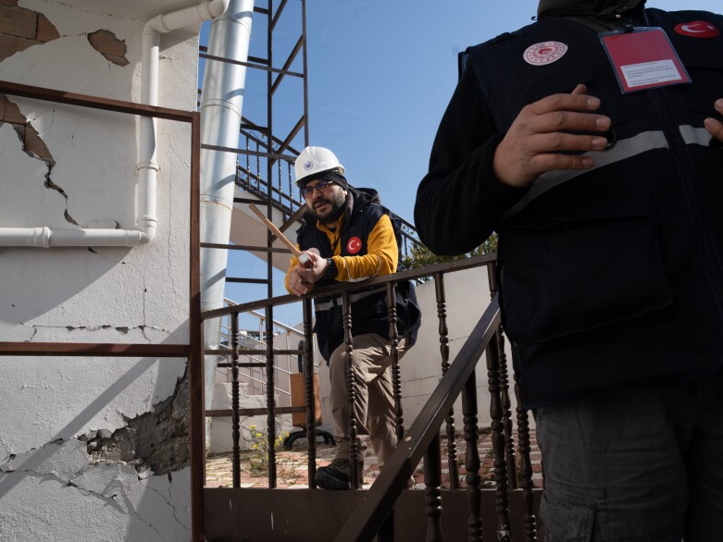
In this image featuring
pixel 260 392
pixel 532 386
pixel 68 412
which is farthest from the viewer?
pixel 260 392

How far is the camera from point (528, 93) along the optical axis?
46.9 inches

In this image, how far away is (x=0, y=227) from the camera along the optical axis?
3.19 m

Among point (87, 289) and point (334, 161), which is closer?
point (87, 289)

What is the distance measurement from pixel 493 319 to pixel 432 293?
7.13 metres

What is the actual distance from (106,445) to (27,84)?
1.97 meters

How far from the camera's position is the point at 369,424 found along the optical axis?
11.6ft

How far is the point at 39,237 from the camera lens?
10.6ft

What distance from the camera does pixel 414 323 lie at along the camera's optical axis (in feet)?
11.4

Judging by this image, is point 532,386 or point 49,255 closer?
point 532,386

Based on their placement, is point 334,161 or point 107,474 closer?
point 107,474

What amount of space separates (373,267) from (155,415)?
1452mm

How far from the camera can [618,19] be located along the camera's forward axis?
128 centimetres

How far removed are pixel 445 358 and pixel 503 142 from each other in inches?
76.4

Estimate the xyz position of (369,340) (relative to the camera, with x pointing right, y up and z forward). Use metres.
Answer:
(0.05, -0.38, 3.40)

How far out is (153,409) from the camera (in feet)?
11.3

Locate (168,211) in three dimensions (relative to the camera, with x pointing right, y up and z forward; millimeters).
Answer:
(-1114, 344, 3619)

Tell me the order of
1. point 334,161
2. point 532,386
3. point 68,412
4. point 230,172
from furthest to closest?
1. point 230,172
2. point 334,161
3. point 68,412
4. point 532,386

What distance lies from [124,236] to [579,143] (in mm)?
2940

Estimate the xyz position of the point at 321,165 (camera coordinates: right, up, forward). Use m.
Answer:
(-0.25, 0.67, 3.95)

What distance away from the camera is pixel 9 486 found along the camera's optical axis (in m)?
3.08

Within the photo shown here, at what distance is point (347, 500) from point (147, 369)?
1.33 m

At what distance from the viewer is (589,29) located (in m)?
1.24
